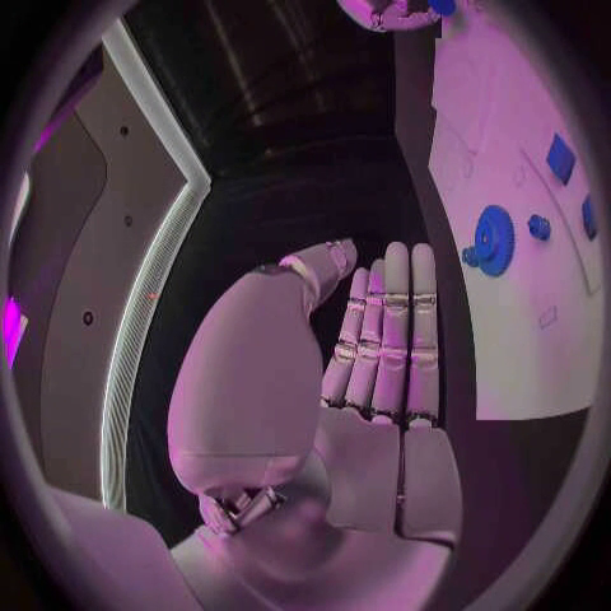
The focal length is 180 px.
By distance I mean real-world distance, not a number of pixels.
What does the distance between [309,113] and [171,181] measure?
127.0 cm

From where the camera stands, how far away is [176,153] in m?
1.056

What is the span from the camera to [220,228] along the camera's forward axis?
1.121 meters

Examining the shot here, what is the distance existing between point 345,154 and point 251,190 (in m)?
0.694

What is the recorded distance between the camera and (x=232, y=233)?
104.8cm

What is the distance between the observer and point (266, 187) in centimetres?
109.1

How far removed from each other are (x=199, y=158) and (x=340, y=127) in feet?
4.275

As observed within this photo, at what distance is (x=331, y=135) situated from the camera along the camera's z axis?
1.013 m

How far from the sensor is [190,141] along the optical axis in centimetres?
110.4

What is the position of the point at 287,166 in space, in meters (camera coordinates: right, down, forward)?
(-0.148, -0.808, 1.100)

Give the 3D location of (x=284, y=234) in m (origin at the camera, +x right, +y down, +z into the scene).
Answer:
(-0.121, -0.301, 0.881)

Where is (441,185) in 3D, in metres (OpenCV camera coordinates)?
(0.269, -0.197, 0.260)

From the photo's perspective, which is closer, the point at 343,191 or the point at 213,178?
the point at 343,191

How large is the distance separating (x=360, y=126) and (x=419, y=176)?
0.868 metres

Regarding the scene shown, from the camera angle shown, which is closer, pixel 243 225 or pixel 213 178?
pixel 243 225

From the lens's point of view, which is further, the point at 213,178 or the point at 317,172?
the point at 213,178

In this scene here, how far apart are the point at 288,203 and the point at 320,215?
0.794 ft

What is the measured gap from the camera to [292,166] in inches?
42.52

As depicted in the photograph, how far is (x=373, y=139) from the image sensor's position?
929 millimetres

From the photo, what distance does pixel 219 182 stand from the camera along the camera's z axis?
1.429 meters

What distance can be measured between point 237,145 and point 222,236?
2.341 ft
